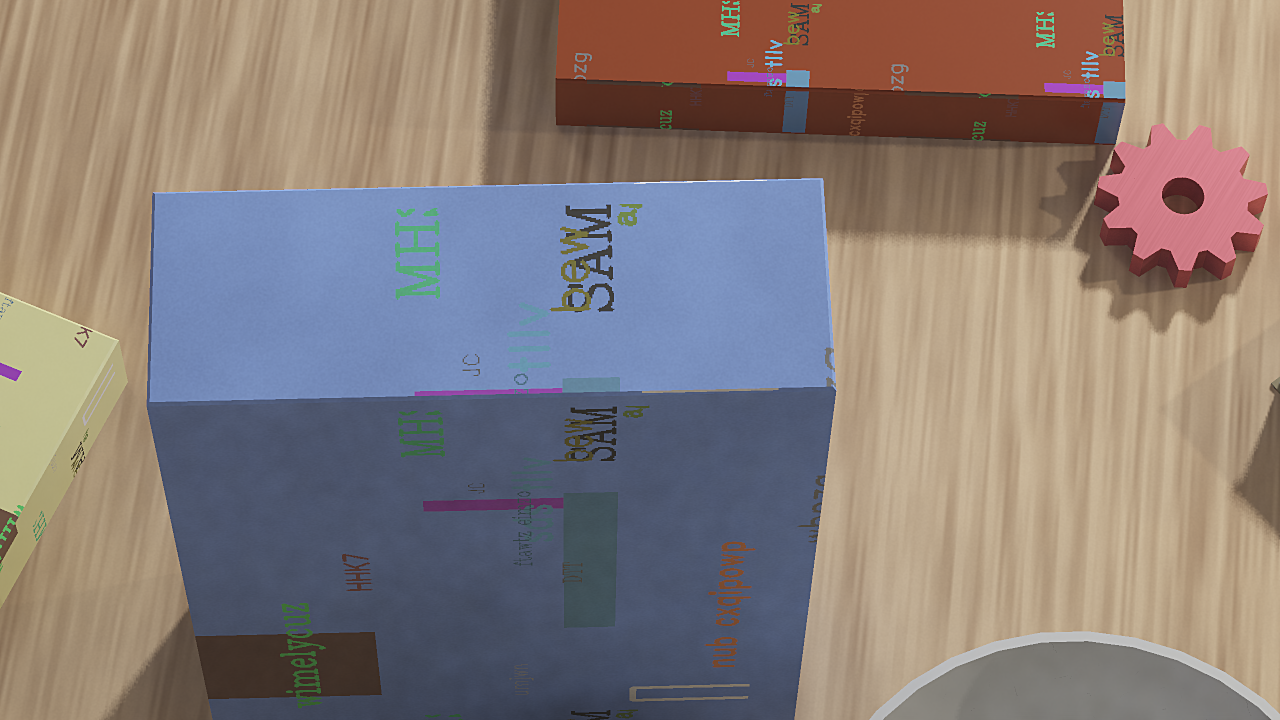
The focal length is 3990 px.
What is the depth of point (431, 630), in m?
1.078
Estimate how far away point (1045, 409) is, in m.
1.204
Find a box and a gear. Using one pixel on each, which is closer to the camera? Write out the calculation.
Box: pixel (495, 445), depth: about 98.0 cm
Gear: pixel (1169, 229), depth: about 122.1 cm
Compare the depths: 98.0 < 122.1
Answer: box
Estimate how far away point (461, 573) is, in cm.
104.6
